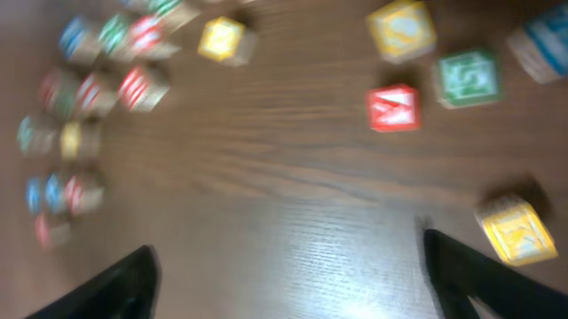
Input: If the yellow block at (224,31) is struck on the side facing toward the green-edged block at (468,70), which way does it get knocked from the camera's view, left or right?
[1] right [2] left
Output: 2
Input: Reading the image from left to right, which do you come to first, the yellow block at (224,31) or the green-edged block at (468,70)?
[1] the green-edged block [2] the yellow block
Output: 2
